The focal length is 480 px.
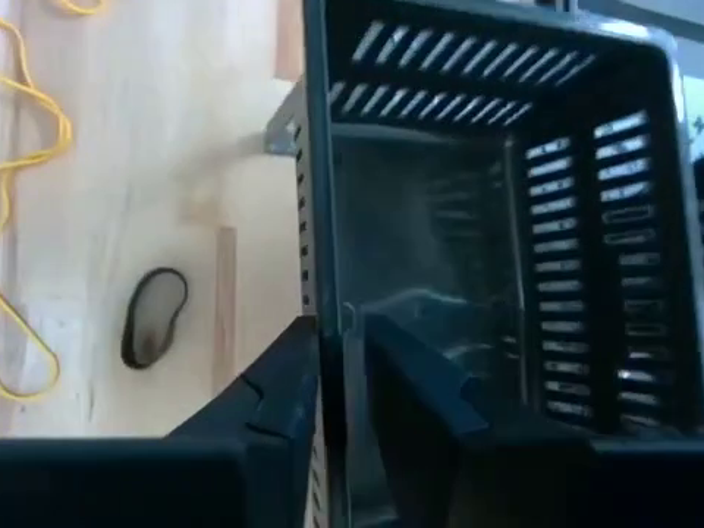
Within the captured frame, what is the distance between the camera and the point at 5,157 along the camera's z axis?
23.4cm

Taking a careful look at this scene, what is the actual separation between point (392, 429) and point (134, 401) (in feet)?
0.696

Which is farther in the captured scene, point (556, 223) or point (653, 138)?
point (556, 223)

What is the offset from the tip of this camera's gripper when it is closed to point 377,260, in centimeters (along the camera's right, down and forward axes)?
(1.0, -1.9, 8.1)

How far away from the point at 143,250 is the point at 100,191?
4.0 cm

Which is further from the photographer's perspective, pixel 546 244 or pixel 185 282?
pixel 185 282

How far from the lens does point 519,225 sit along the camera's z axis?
22.0cm

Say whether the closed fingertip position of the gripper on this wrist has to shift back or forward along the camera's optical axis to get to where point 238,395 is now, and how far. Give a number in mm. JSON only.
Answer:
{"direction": "back", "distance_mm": 42}

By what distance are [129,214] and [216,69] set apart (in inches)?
4.06

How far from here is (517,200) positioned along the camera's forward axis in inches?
8.69

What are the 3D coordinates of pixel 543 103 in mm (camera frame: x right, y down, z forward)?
(78, -66, 203)

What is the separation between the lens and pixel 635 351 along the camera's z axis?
0.186 m

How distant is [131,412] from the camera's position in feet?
0.828

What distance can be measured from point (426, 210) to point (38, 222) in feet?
0.658

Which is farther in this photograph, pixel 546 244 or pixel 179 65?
pixel 179 65

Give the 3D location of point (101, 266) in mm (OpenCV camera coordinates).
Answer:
(-137, 1, 249)

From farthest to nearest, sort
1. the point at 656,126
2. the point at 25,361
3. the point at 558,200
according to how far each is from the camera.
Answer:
the point at 25,361 > the point at 558,200 > the point at 656,126

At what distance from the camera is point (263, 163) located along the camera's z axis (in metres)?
0.289

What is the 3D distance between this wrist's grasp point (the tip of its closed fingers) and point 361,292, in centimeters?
7.3

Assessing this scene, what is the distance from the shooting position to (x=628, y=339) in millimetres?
189

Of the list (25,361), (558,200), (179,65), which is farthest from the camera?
(179,65)

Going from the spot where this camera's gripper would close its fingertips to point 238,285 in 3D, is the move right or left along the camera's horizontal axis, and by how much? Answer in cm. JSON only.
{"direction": "left", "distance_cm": 6.7}

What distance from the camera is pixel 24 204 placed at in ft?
0.775

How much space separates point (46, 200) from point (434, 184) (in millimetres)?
202

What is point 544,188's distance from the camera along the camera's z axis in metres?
0.215

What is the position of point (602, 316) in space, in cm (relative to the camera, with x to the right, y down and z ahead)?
(9.7, 2.0, 19.7)

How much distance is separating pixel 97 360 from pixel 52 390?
0.091ft
